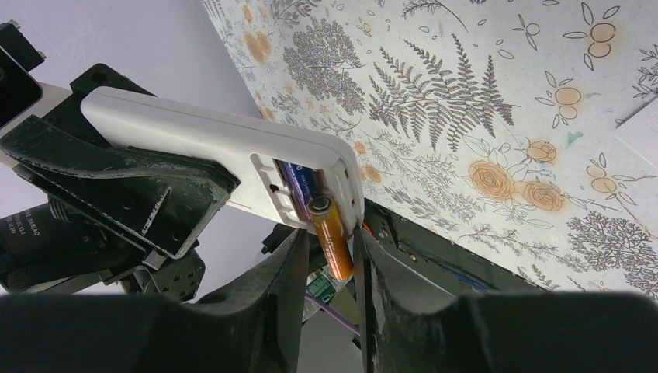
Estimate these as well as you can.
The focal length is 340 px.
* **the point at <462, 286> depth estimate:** 42.2 cm.
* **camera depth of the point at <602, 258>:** 23.3 cm.
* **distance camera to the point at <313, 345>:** 238.0 cm.
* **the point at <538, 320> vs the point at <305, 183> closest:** The point at <538, 320>.
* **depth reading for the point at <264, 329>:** 6.4 cm.
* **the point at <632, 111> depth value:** 16.4 cm.
